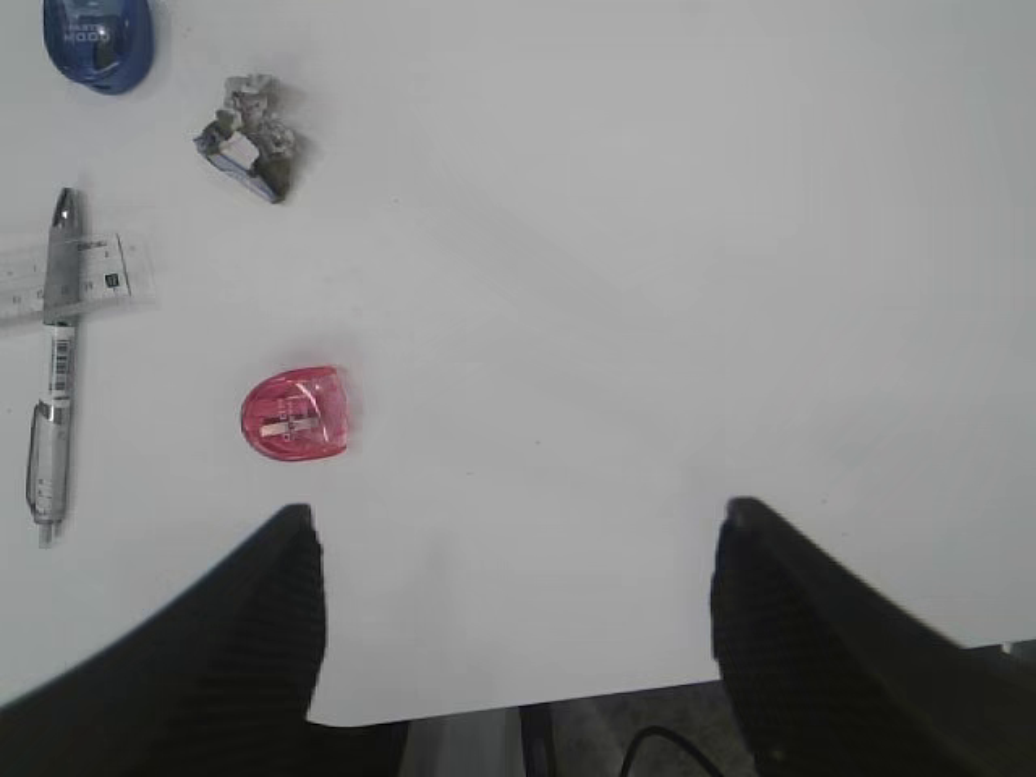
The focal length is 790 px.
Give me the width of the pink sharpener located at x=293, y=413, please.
0.041 m.
